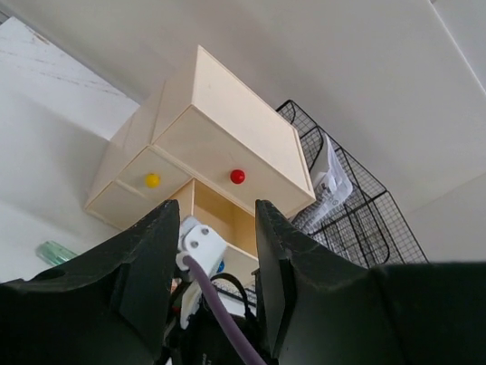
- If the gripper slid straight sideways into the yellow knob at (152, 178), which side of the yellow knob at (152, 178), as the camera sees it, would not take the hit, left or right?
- left
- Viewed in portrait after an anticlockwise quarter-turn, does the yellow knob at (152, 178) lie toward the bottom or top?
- bottom
